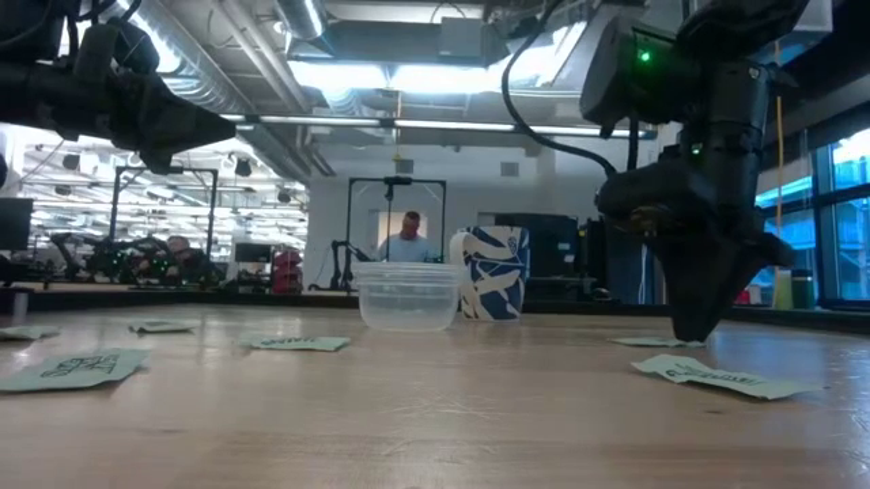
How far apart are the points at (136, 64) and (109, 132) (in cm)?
8.0
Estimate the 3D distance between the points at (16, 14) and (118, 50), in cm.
12.2
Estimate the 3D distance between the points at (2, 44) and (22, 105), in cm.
6.2
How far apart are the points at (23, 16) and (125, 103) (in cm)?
10.8
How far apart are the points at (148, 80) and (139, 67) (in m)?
0.065
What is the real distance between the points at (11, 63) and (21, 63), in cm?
0.6
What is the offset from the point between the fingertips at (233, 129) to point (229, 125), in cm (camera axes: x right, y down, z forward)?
-0.1, -0.2, -0.7
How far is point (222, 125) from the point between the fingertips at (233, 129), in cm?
1.2
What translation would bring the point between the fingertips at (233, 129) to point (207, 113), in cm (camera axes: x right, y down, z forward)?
-1.7, -1.1, -1.6
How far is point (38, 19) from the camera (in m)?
0.383
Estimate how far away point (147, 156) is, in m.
0.472
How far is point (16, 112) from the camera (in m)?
0.374
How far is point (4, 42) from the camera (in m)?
0.377
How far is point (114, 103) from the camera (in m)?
0.343
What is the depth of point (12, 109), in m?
0.372
